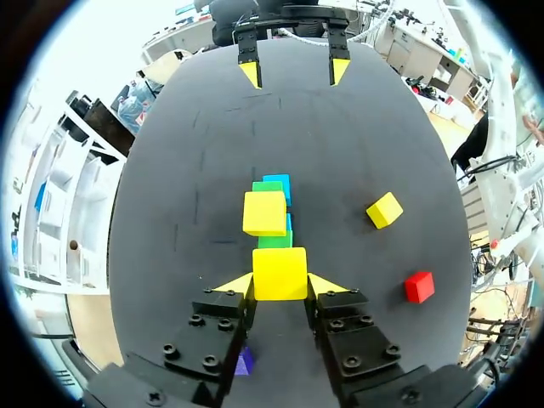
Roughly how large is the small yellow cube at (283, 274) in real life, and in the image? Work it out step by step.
Physical span ≈ 3.5 cm
Edges: (252, 274), (308, 274)
Span in the image = 308 − 252 = 56 px
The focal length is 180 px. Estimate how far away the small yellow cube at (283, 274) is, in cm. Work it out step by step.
Depth = focal length × physical span / span in the image = 180 × 3.5 / 56 = 11.2 cm
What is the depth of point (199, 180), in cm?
24.5
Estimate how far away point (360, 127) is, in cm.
25.7
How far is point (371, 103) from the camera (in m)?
0.276
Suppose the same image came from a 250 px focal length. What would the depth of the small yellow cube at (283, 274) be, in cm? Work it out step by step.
Depth = focal length × physical span / span in the image = 250 × 3.5 / 56 = 15.6 cm
